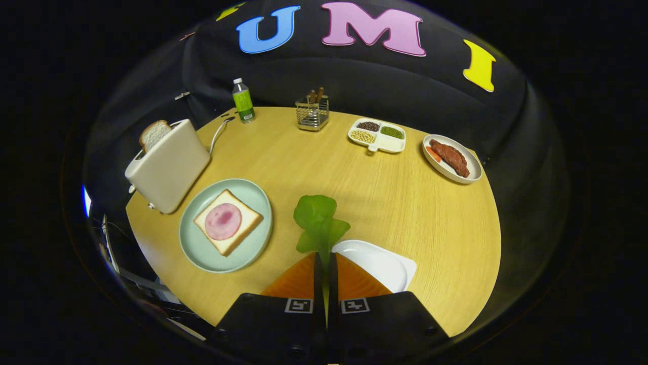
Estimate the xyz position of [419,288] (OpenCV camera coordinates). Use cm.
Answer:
(13.7, 17.3, 17.9)

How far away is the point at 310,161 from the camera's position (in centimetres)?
37.8

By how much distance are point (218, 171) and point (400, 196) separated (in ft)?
1.453

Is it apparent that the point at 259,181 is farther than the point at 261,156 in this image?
No

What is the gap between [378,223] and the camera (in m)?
0.265

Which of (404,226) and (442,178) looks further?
(442,178)

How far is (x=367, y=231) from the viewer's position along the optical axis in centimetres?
25.6

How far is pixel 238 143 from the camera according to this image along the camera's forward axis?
453 mm

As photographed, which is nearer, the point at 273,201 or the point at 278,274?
the point at 278,274

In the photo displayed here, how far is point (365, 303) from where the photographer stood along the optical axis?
0.063 meters

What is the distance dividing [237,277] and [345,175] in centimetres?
30.1

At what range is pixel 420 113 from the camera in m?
0.495

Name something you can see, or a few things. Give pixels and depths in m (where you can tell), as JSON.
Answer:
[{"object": "cream toaster", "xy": [169, 165]}, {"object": "green plate", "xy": [202, 248], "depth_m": 0.217}, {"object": "green-labelled bottle", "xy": [243, 101], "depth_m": 0.458}, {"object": "round wooden tabletop", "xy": [405, 213], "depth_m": 0.276}, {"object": "wire utensil holder", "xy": [312, 112]}, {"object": "white tray", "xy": [385, 263], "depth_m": 0.211}]

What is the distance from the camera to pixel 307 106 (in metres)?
0.398

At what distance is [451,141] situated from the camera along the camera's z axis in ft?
1.325

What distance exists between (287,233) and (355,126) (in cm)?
38.5

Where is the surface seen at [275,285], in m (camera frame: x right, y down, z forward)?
(-0.035, 0.073, 0.088)

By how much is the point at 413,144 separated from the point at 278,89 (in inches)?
23.93
